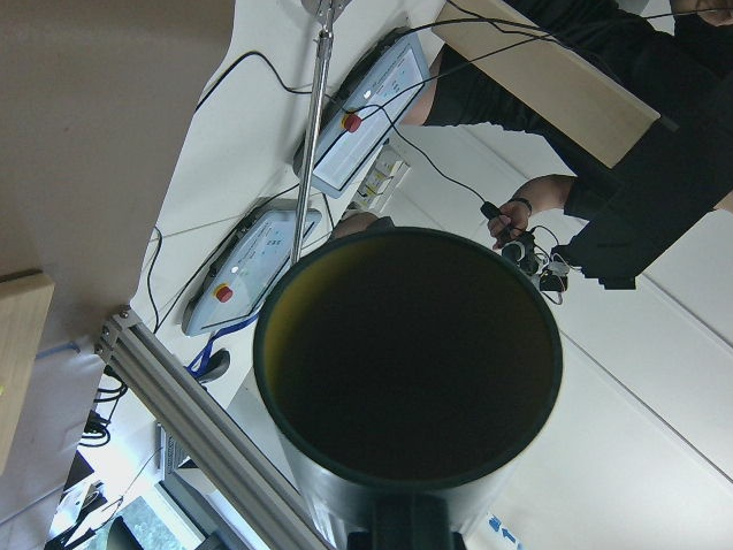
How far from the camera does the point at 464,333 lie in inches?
6.89

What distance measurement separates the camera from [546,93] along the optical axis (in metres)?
0.876

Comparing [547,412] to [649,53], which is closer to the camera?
[547,412]

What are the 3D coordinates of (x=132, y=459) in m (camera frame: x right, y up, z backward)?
(-0.582, -0.460, -1.331)

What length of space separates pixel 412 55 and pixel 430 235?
0.807 metres

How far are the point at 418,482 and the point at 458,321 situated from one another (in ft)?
0.216

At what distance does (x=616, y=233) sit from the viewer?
890 mm

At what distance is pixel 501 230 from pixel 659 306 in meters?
1.250

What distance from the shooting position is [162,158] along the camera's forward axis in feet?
1.567

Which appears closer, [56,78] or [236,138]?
[56,78]

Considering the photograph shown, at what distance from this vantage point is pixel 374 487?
0.386 ft

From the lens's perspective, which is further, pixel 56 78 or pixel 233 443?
pixel 233 443

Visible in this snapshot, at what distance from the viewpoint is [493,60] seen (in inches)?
35.34

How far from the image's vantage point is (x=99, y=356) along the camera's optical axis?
0.634m

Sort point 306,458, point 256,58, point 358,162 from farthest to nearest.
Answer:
point 358,162 > point 256,58 > point 306,458

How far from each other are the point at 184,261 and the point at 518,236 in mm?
684

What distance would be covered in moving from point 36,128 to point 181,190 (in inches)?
13.88

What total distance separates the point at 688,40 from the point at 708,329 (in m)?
1.264

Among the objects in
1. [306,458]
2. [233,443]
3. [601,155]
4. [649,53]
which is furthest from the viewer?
[649,53]

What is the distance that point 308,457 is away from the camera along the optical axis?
0.120 m

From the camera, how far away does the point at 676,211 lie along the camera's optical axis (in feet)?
2.755

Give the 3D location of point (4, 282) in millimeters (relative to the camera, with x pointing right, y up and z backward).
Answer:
(-295, -6, -435)

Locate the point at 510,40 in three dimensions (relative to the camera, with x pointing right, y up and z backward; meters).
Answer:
(0.234, 0.381, -0.871)
